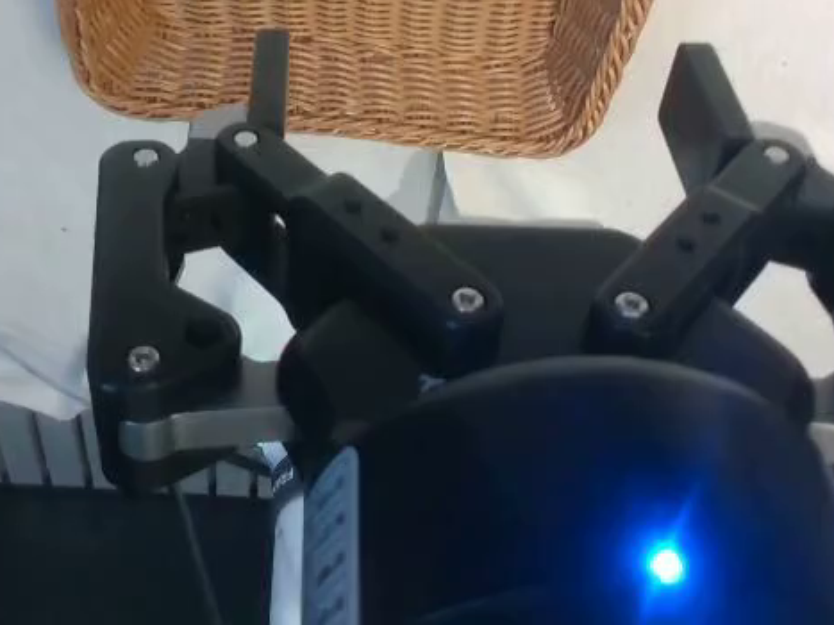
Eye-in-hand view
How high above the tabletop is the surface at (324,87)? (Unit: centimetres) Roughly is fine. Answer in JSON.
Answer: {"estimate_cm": 4}
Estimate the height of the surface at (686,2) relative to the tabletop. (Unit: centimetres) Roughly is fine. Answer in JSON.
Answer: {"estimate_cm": 0}
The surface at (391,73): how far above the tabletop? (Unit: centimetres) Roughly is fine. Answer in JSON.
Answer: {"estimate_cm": 2}
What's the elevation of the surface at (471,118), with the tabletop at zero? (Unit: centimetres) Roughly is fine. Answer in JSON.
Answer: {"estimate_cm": 4}
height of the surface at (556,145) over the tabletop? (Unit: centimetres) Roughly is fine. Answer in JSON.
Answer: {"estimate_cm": 6}
